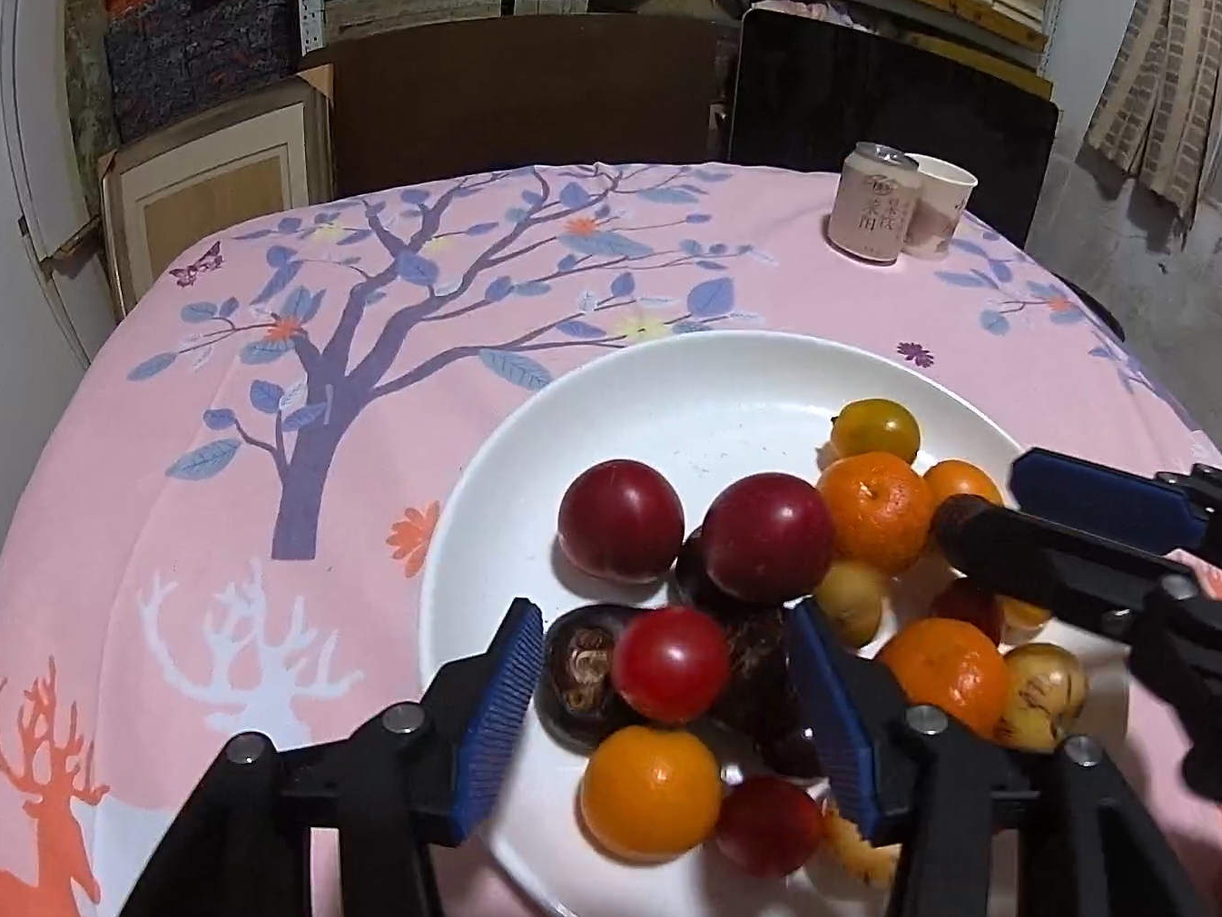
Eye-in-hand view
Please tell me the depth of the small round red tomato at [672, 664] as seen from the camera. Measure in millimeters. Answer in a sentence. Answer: In this image, the depth of the small round red tomato at [672, 664] is roughly 127 millimeters.
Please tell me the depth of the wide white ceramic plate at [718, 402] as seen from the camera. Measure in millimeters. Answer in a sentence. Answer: In this image, the depth of the wide white ceramic plate at [718, 402] is roughly 246 millimeters.
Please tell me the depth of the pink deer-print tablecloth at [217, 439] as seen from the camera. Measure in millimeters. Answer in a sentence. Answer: In this image, the depth of the pink deer-print tablecloth at [217, 439] is roughly 221 millimeters.
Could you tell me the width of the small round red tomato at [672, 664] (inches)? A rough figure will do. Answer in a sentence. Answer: Edge to edge, the small round red tomato at [672, 664] spans 1 inch.
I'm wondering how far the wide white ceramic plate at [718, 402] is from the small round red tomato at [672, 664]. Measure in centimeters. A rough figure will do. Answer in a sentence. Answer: As the crow flies, the small round red tomato at [672, 664] to the wide white ceramic plate at [718, 402] is 14 centimeters.
